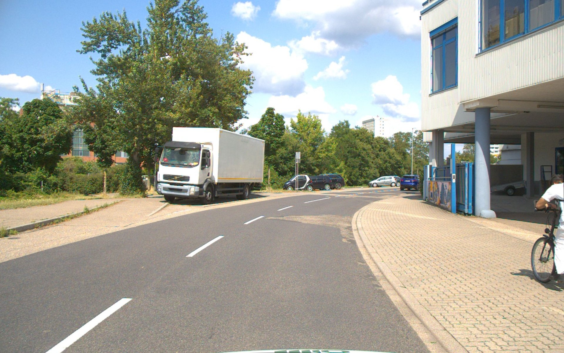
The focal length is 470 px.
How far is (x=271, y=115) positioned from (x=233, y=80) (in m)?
12.3

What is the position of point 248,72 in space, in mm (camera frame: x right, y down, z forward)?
(-2600, -6571, 32247)

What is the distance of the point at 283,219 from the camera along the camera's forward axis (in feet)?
55.2

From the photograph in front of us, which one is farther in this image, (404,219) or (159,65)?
(159,65)

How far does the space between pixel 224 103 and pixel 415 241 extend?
62.9 ft

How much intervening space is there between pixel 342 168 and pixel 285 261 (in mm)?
62267

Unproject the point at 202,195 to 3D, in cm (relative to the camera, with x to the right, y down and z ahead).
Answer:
(-396, 97, 2224)

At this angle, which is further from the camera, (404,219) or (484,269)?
(404,219)

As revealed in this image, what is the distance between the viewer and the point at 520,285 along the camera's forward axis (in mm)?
6902

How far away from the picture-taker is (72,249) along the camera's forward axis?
30.1 ft

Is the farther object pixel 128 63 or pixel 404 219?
pixel 128 63

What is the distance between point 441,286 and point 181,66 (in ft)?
85.1

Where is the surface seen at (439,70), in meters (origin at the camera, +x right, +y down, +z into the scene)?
(8.73, -5.62, 27.06)

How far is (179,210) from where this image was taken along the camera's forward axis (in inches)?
777

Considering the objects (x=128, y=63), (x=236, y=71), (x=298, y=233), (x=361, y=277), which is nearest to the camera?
(x=361, y=277)

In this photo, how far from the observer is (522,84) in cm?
1567

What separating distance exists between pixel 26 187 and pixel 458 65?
32.0m

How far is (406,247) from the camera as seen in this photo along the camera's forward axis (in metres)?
10.6

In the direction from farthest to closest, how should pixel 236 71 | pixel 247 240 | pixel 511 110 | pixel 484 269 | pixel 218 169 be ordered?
pixel 236 71 > pixel 218 169 > pixel 511 110 > pixel 247 240 > pixel 484 269

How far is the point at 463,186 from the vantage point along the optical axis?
19.5 meters

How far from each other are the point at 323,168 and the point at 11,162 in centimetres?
3993

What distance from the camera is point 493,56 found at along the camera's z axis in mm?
17098

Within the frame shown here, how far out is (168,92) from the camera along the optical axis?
2534 cm
